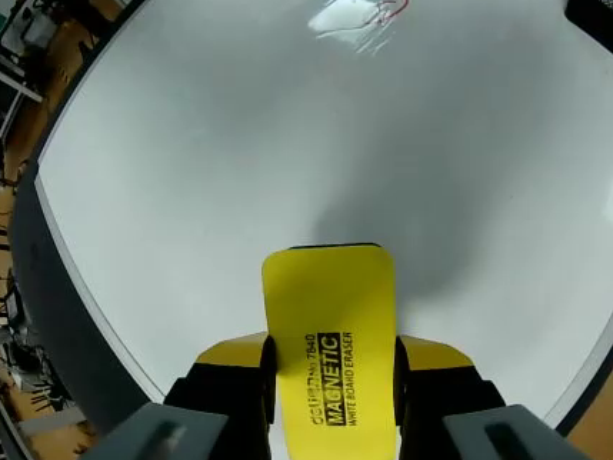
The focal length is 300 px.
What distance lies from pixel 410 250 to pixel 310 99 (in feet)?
0.376

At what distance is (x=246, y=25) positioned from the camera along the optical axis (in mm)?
210

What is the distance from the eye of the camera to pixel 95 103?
0.847ft

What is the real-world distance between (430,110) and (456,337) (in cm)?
13.6

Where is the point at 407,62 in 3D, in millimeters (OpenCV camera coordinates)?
(66, -111, 170)

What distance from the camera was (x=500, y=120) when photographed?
0.490ft

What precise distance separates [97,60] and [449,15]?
404 millimetres

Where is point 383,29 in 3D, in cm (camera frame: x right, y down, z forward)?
(5.3, -14.4, 17.7)

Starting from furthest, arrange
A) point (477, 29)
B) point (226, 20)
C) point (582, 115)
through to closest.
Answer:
point (226, 20) → point (477, 29) → point (582, 115)

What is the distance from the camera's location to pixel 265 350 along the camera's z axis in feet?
0.303

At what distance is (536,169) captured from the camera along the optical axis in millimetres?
141

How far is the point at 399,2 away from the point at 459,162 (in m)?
0.141

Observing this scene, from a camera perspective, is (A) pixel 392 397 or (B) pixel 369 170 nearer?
(A) pixel 392 397

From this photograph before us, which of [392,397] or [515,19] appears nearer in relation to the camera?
[392,397]

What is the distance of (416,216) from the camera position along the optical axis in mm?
159

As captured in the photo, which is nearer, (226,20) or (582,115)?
(582,115)

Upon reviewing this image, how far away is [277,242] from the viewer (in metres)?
0.179

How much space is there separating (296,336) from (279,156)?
11.9 cm

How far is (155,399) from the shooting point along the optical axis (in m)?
0.193

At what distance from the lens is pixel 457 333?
14.5 centimetres

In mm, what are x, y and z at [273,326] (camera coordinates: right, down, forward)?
(-12, 34, 102)

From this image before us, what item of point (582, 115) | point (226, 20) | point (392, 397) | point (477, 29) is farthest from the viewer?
point (226, 20)

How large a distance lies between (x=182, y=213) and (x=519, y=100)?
9.56 inches
